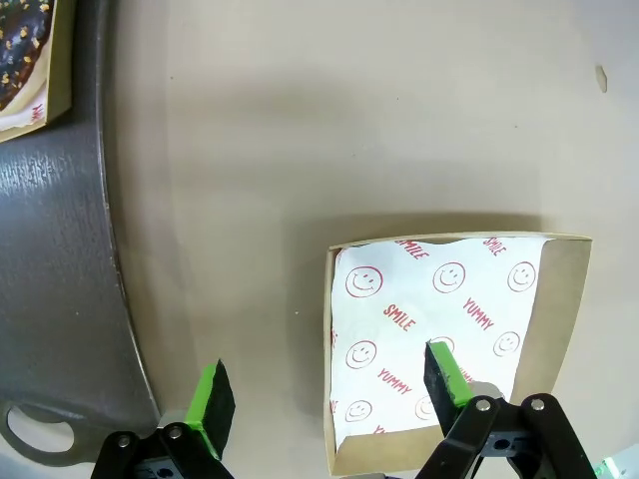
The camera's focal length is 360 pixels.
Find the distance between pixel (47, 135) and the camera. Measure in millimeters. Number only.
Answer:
145
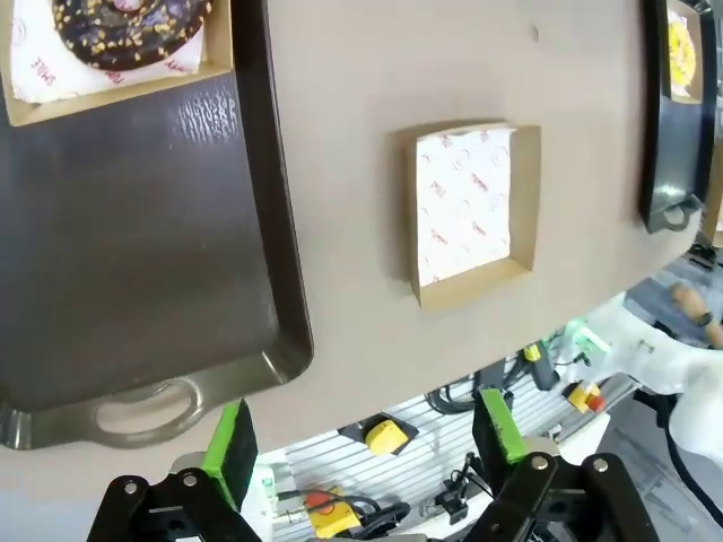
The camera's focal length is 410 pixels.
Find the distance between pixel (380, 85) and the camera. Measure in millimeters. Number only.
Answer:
271
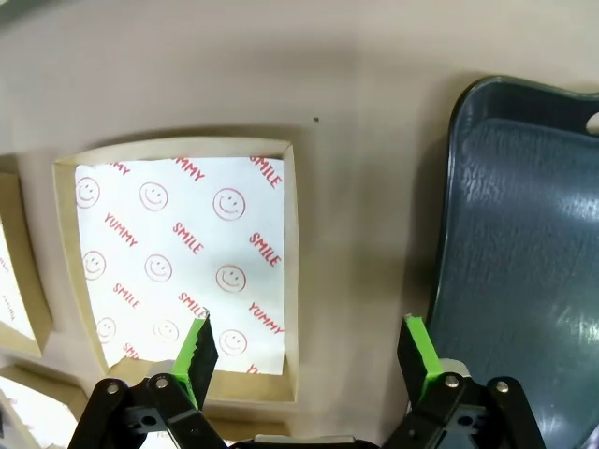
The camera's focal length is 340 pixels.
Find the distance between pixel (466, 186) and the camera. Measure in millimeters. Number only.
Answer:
164
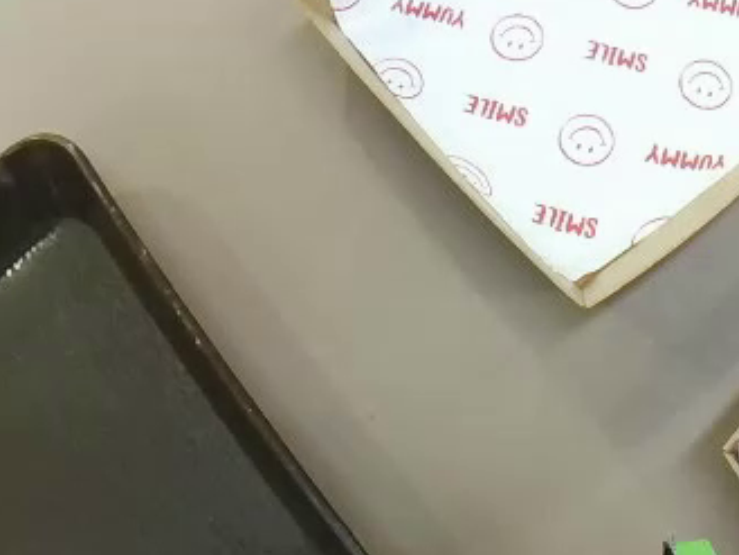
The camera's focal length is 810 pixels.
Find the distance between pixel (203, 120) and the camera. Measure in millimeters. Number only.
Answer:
281
